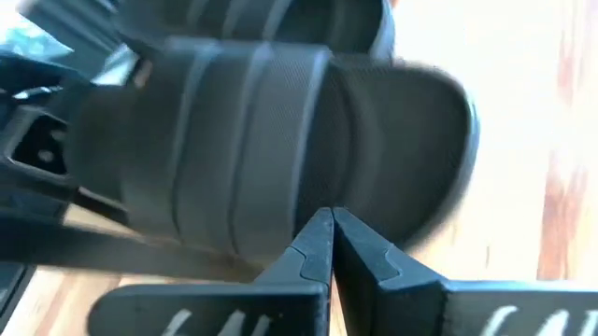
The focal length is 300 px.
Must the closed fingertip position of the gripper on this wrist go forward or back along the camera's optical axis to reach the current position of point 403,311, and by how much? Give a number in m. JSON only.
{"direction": "back", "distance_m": 0.062}

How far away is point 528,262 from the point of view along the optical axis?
0.122 metres

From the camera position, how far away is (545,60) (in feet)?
0.485

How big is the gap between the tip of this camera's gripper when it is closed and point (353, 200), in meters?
0.023

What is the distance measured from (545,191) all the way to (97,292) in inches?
10.44

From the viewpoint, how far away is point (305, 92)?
0.422 feet

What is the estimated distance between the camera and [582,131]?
131 mm

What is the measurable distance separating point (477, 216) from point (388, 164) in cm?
4.9

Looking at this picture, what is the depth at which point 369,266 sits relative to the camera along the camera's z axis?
0.213 ft

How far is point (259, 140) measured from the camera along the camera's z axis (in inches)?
5.06

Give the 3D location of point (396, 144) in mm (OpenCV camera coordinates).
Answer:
(39, -10, 129)

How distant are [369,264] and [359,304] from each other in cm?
1.2

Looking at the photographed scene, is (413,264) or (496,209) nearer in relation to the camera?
(413,264)

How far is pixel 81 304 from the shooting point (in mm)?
205

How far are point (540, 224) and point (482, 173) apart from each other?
0.030 metres

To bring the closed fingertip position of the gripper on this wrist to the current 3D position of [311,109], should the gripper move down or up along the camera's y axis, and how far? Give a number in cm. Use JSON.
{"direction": "up", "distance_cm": 4.4}

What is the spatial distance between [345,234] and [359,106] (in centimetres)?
7.1

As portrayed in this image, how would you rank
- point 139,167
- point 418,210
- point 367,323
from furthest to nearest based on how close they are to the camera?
point 139,167 → point 418,210 → point 367,323

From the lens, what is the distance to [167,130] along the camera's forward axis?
140 millimetres

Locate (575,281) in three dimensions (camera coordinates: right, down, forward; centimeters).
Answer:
(10.3, 4.3, 11.5)

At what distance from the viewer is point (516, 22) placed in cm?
16.0

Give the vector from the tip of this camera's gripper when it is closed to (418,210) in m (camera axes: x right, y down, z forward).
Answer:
(0.035, -0.002, 0.012)

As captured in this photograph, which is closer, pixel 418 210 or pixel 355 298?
pixel 355 298

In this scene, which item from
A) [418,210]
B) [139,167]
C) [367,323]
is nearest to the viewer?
[367,323]

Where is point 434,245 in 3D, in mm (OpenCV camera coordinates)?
(59, 35, 137)

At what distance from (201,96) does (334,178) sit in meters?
0.071

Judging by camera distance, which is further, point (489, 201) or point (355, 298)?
point (489, 201)
